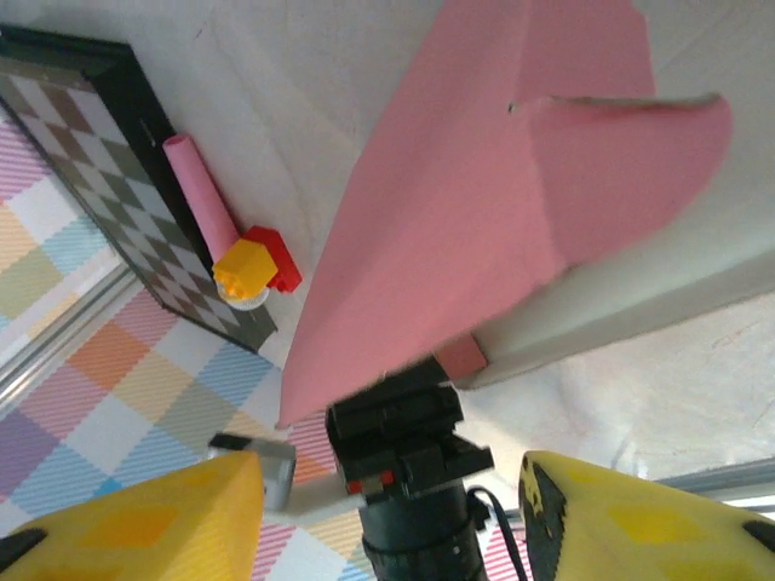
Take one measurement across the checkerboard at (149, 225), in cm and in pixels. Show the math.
Physical size: about 34.7 cm
Edge pixels: (23, 63), (242, 345)
Size in pixels = sqrt((242 - 23)^2 + (345 - 63)^2) = 357 px
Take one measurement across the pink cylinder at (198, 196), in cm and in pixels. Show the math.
Physical size: about 2.5 cm
Edge pixels: (188, 201), (216, 189)
Size in pixels = sqrt((216 - 188)^2 + (201 - 189)^2) = 30 px
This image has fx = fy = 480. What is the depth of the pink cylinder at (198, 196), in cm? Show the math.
Distance = focal length * physical size / size in pixels = 480 * 2.5 / 30 = 40.0 cm
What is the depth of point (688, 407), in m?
0.311
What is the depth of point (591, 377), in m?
0.342
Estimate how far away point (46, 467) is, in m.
0.660
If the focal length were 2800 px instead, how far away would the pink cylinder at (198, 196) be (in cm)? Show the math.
Distance = focal length * physical size / size in pixels = 2800 * 2.5 / 30 = 233.3 cm
